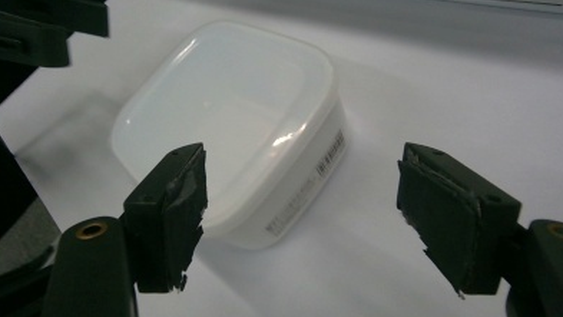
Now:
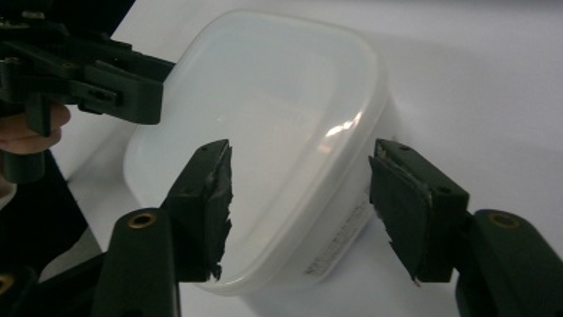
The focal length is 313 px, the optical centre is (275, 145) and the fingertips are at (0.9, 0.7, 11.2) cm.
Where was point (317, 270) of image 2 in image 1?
[274, 229]
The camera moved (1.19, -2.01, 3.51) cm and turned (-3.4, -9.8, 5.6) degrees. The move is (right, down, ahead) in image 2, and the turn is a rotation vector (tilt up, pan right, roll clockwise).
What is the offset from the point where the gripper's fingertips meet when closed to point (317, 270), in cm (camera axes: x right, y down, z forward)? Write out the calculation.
In image 1: (274, 229)
Lens distortion: small
Corrected for the turn = (274, 229) rotated by (3.4, 9.8, -5.6) degrees = (335, 208)
Disparity in y = 208 - 270 = -62 px
Pixels from centre = 208 - 145 = 63 px
Depth = (focal length * move down - pixels from centre * move ahead) / disparity = (313 * (-2.01) - 63 * 3.51) / (-62) = (-629.13 - 221.13) / (-62) = -850.26 / (-62) = 13.7 cm
Right of the camera = (x - centre x) * depth / focal length = (317 - 275) * 13.7 / 313 = 1.8 cm
Down from the camera = (y - centre y) * depth / focal length = (270 - 145) * 13.7 / 313 = 5.5 cm
Offset = (right, down, depth) - fingertips = (1.8, 5.5, 13.7) - (0.9, 0.7, 11.2) = (0.9, 4.8, 2.5) cm
Would the fingertips close on that exact spot? no
